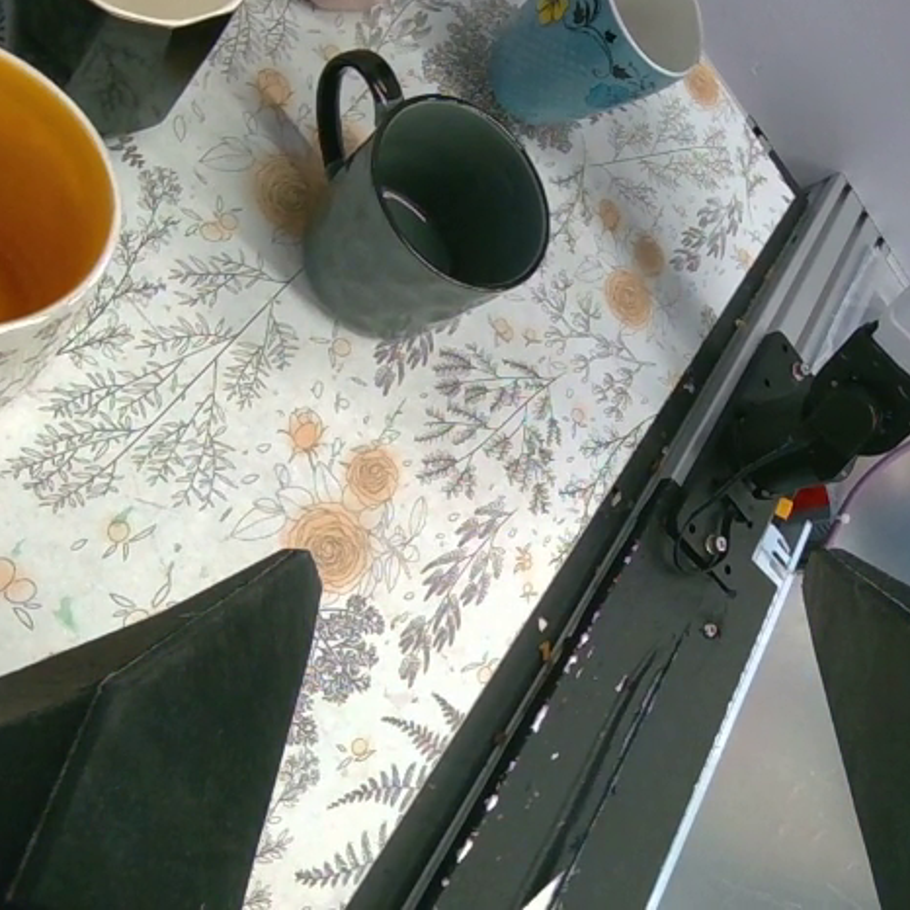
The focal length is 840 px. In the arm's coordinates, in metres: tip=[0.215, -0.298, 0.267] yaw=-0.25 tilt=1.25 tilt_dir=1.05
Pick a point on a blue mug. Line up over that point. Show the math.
Blue mug: at (600, 41)
Going straight down, the gripper lands at: (177, 632)
Offset right in the image ≈ 0.134 m
Offset up in the image ≈ 0.289 m
Image right, in the arm's axes = (cos(yaw), sin(yaw)) = (cos(-0.25), sin(-0.25)) = (0.969, -0.247)
Image up, in the arm's axes = (-sin(yaw), cos(yaw)) = (0.247, 0.969)
Move = offset right × image right + offset up × image up = 0.134 × (0.969, -0.247) + 0.289 × (0.247, 0.969) = (0.201, 0.247) m
Target = tip + move = (0.215, -0.298) + (0.201, 0.247) = (0.416, -0.051) m
Distance to move = √(0.201² + 0.247²) = 0.318 m
Lined up before moving (within 0.02 m)? 0.318 ≥ 0.02, so no
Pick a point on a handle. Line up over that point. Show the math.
Handle: at (364, 61)
Going straight down, the gripper lands at: (177, 632)
Offset right in the image ≈ 0.023 m
Offset up in the image ≈ 0.234 m
Image right, in the arm's axes = (cos(yaw), sin(yaw)) = (cos(-0.25), sin(-0.25)) = (0.969, -0.247)
Image up, in the arm's axes = (-sin(yaw), cos(yaw)) = (0.247, 0.969)
Move = offset right × image right + offset up × image up = 0.023 × (0.969, -0.247) + 0.234 × (0.247, 0.969) = (0.080, 0.221) m
Target = tip + move = (0.215, -0.298) + (0.080, 0.221) = (0.295, -0.077) m
Distance to move = √(0.080² + 0.221²) = 0.235 m
Lined up before moving (within 0.02 m)? 0.235 ≥ 0.02, so no
